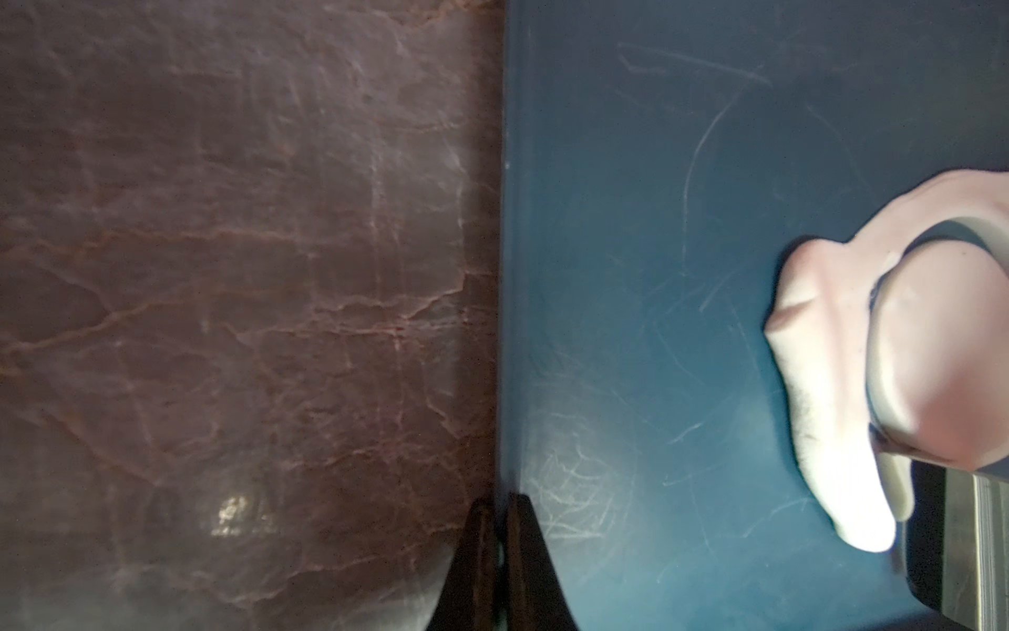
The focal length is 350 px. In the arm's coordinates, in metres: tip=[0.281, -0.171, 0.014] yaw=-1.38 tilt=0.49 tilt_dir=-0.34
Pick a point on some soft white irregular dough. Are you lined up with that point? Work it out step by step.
Soft white irregular dough: pixel (817, 323)
Going straight down, the gripper lands at: (499, 510)
Gap right in the picture ≈ 0.095 m
Gap up in the picture ≈ 0.047 m
Picture right, in the arm's axes = (cos(yaw), sin(yaw)) = (cos(-1.38), sin(-1.38)) = (0.190, -0.982)
Picture up, in the arm's axes = (-sin(yaw), cos(yaw)) = (0.982, 0.190)
Move = gap right × picture right + gap up × picture up = 0.095 × (0.190, -0.982) + 0.047 × (0.982, 0.190) = (0.064, -0.084) m
Goal = tip + move = (0.281, -0.171) + (0.064, -0.084) = (0.345, -0.255) m
Length of the move = √(0.064² + (-0.084)²) = 0.106 m
Lined up (within 0.02 m)? 0.106 ≥ 0.02, so no
